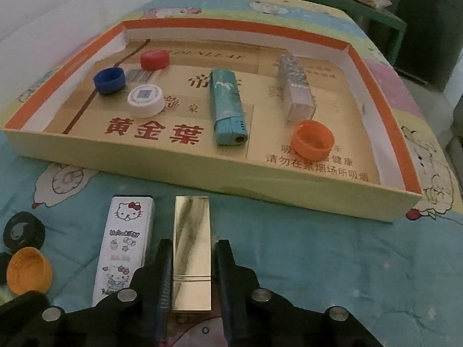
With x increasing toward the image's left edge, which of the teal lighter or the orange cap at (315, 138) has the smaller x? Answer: the orange cap
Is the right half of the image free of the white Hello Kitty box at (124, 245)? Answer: yes
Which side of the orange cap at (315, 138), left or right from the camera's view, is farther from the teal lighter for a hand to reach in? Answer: right
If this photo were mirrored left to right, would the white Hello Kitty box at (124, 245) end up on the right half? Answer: yes
